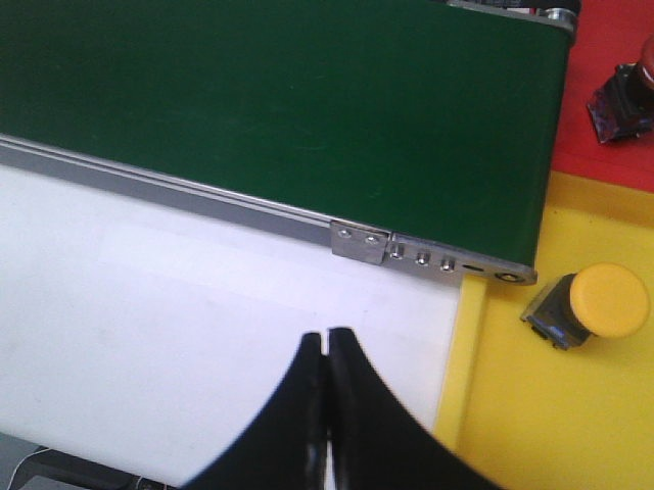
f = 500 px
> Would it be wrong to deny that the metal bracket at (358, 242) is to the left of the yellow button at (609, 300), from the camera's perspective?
yes
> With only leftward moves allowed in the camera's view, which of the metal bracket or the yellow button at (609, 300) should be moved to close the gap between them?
the yellow button
